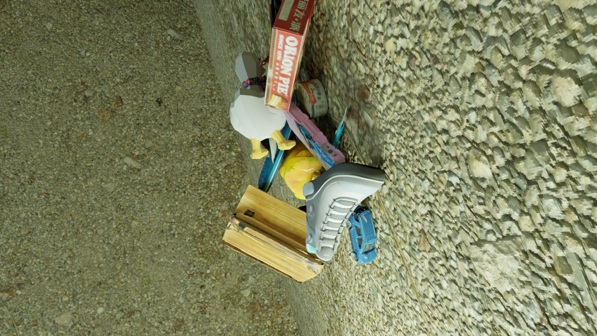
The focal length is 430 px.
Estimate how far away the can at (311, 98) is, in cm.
94.4
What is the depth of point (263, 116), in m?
0.974
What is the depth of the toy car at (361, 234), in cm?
86.7
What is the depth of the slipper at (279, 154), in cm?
115.8
